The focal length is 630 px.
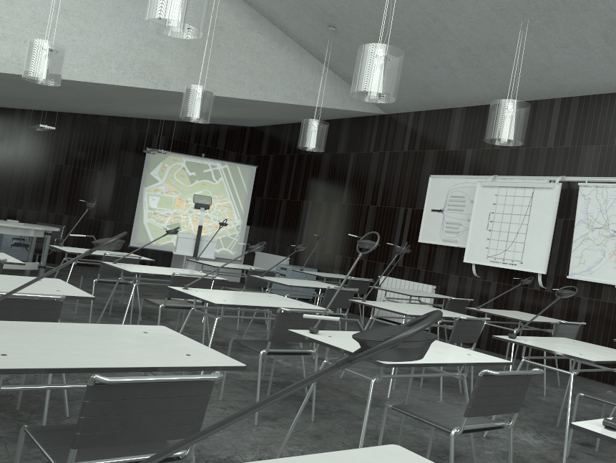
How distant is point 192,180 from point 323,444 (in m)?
8.60

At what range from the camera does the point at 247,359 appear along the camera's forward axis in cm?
548

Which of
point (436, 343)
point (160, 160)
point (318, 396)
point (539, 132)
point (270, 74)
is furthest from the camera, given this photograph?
point (160, 160)

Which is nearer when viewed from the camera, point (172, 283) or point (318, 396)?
point (318, 396)

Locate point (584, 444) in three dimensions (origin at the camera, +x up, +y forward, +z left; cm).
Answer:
(-145, 432, -188)

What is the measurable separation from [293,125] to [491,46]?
17.9 ft

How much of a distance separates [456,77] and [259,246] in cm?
501

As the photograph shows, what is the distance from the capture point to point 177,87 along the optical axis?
8.05 m

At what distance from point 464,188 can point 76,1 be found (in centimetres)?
542

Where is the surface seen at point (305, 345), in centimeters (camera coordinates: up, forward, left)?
(-118, 661, 3)

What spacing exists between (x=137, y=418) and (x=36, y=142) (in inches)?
403

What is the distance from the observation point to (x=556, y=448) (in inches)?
162

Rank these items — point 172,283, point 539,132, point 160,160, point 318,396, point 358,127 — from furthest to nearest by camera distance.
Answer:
point 160,160 → point 358,127 → point 539,132 → point 172,283 → point 318,396

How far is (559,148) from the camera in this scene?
772cm

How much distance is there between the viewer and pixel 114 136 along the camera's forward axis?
460 inches

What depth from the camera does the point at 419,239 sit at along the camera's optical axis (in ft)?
30.2

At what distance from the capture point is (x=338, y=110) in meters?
9.90

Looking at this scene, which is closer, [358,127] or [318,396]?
[318,396]

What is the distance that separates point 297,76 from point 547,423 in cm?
608

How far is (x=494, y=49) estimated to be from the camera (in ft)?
24.3

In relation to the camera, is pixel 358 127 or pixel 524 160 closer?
pixel 524 160

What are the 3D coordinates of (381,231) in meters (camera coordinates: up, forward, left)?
(-0.01, 9.91, -1.15)

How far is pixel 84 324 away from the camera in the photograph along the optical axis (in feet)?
8.24
